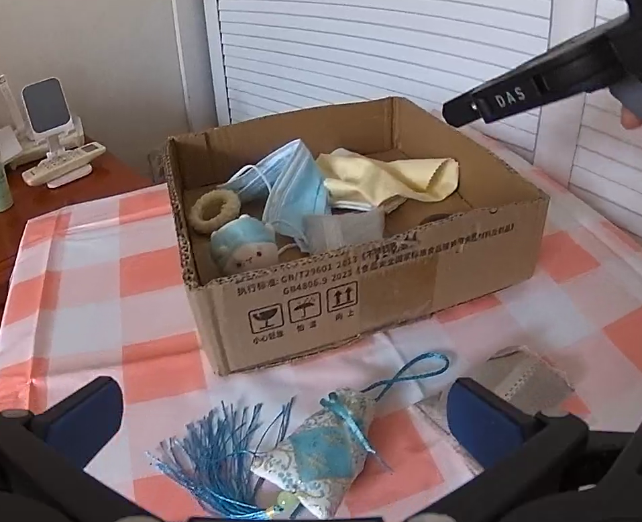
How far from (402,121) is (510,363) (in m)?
0.311

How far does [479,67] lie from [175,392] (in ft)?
1.750

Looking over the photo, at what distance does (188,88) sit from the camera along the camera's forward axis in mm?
1033

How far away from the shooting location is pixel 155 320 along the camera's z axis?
35.4cm

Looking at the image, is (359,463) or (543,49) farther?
(543,49)

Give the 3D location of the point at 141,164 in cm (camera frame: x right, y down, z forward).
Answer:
(-39.9, -21.7, 105.7)

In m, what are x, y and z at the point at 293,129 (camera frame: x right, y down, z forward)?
(-0.027, -0.133, 0.494)

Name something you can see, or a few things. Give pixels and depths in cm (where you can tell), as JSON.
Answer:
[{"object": "tassel", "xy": [215, 459], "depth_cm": 26.2}, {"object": "cream ring", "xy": [212, 210]}, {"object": "grey cloth", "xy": [525, 381], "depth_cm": 27.1}, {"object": "cardboard box", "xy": [378, 296], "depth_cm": 31.4}, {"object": "small plush toy", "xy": [241, 241], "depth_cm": 32.9}, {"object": "yellow cloth", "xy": [391, 178], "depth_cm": 42.0}]

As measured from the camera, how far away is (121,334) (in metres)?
0.342

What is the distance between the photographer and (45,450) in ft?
0.246

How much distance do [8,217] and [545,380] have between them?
0.664 meters

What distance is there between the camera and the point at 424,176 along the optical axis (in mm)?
428

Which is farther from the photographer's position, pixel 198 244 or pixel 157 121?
pixel 157 121

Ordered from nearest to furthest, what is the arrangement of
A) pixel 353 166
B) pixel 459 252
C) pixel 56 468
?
pixel 56 468 < pixel 459 252 < pixel 353 166

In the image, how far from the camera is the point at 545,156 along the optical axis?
53.7 cm

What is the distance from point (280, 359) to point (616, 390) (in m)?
0.227

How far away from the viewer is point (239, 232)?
13.04 inches

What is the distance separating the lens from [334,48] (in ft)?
2.494
